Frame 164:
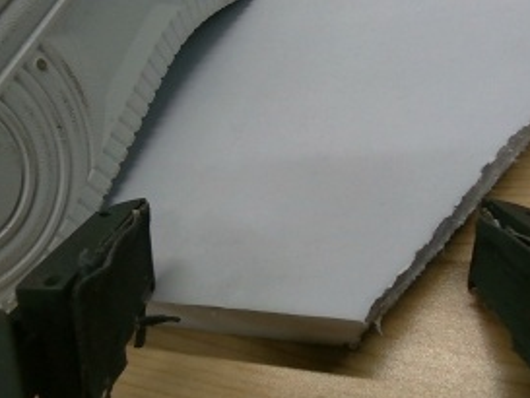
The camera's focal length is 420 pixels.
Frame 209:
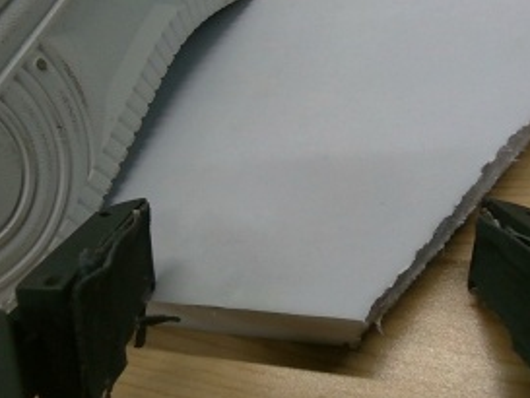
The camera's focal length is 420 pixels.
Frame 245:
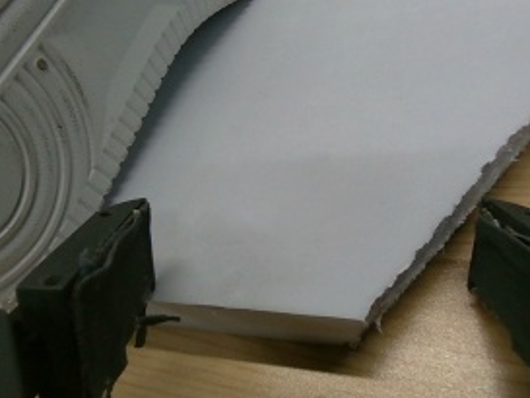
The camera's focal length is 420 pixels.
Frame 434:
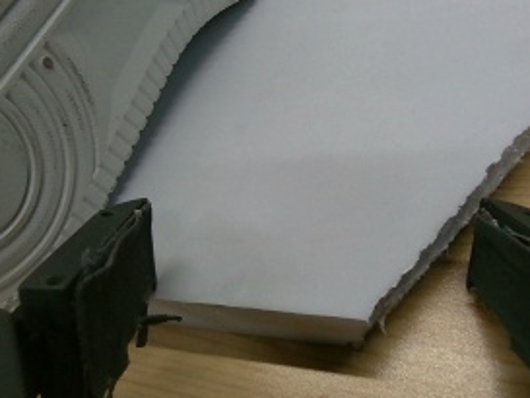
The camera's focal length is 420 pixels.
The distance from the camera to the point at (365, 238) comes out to 4.0 inches.
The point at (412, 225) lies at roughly 4.0 inches from the camera.
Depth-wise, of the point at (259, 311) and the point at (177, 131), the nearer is the point at (259, 311).
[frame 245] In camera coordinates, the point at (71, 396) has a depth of 2.7 inches.
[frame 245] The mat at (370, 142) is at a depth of 4.7 inches.
